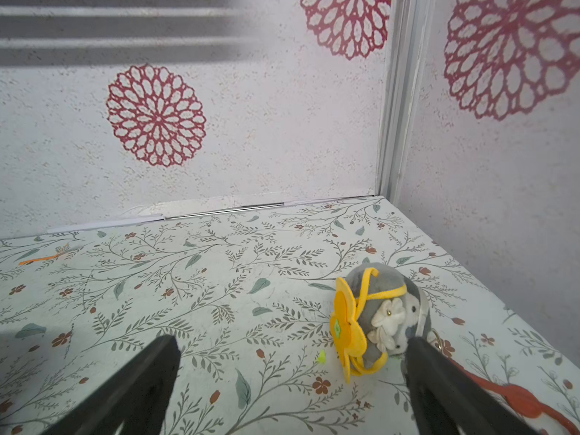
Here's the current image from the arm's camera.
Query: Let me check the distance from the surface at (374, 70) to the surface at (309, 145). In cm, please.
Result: 18.6 centimetres.
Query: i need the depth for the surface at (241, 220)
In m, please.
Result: 0.464 metres.
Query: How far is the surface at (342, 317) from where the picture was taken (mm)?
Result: 205 millimetres.
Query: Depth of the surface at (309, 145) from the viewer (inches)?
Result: 20.5 inches.
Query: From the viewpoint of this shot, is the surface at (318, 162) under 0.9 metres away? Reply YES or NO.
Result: YES.
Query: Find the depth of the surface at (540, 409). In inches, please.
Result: 7.6 inches.
